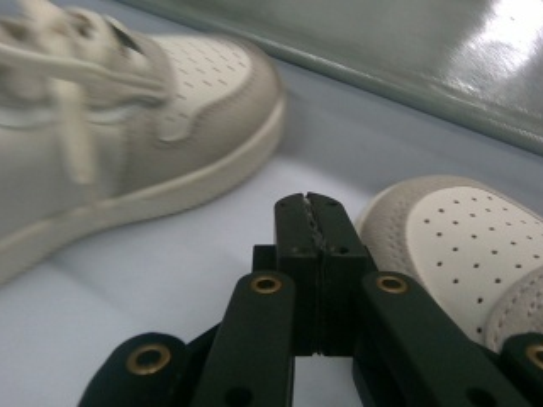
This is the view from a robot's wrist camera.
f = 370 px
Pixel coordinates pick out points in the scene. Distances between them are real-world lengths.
How much distance lies between the point at column 246, row 239 and the point at column 41, row 306, point to point? Roughly is fine. Don't use digits. seventy-two millimetres
Distance of the point at column 56, row 373 from camera < 65 millimetres? (yes/no) no
Could you estimate how far the point at column 19, row 72 is from the camera? Roughly is fine. Don't use digits. eighty-six millimetres
What distance is the point at column 126, row 239 from the camera at? Roughly is fine. Don't use digits. one hundred thirty-six millimetres
How far is the point at column 56, row 373 from the point at column 187, row 290? Roughly is fine. Don't use digits. forty-four millimetres
what depth is the point at column 246, row 239 at
Roughly is fine. Don't use digits. one hundred thirty-eight millimetres
camera to the point at column 136, row 209 distance pls
Roughly is fine. Don't use digits. one hundred twenty-eight millimetres
